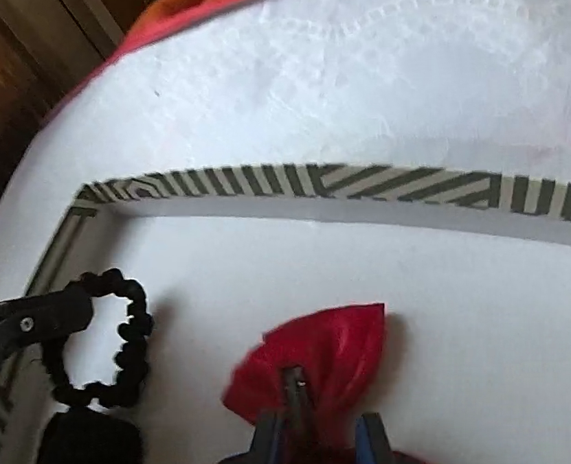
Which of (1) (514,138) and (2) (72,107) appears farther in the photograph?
(2) (72,107)

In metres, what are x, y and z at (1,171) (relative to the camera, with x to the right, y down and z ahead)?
(-0.350, -0.093, 0.434)

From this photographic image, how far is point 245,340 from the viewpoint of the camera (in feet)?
0.567

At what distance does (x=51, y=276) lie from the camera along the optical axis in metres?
0.211

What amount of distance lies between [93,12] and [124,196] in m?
0.474

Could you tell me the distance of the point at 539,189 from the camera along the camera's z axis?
0.440ft

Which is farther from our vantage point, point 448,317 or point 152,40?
point 152,40

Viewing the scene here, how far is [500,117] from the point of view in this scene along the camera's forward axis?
167 millimetres

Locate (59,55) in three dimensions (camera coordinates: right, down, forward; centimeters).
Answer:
(-31.3, -26.1, 49.4)

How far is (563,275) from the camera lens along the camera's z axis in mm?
141

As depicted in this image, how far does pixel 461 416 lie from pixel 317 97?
16.3 centimetres

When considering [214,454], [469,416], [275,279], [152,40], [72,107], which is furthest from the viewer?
[72,107]

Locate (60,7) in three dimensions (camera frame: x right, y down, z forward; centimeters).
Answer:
(-31.7, -33.6, 47.6)

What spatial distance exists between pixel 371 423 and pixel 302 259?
0.316ft

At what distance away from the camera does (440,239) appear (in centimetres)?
16.8

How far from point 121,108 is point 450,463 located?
28.5 cm

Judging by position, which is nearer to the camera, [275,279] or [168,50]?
[275,279]

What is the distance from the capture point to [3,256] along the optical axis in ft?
0.954

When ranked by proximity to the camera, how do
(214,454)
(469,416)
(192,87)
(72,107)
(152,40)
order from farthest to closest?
(72,107) > (152,40) > (192,87) > (214,454) > (469,416)

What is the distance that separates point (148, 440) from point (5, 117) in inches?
18.42

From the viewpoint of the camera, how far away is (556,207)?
0.136 meters

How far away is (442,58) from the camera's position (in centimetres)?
18.5

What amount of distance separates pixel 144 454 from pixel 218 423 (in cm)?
3.9
